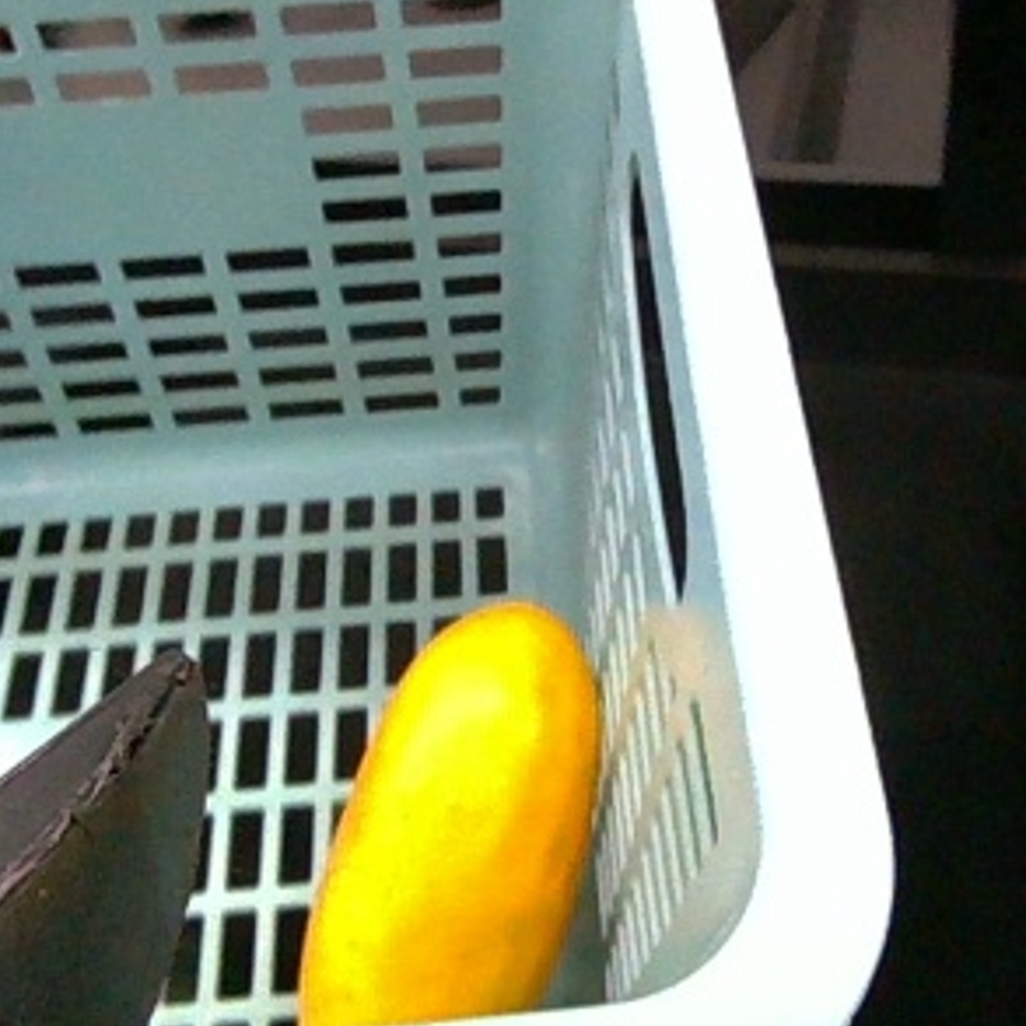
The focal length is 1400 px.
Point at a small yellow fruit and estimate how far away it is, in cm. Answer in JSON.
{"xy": [463, 842], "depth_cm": 27.9}
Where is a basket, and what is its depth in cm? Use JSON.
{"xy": [89, 253], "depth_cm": 38.4}
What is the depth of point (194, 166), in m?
0.368
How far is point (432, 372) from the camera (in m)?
0.428
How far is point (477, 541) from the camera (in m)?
0.425
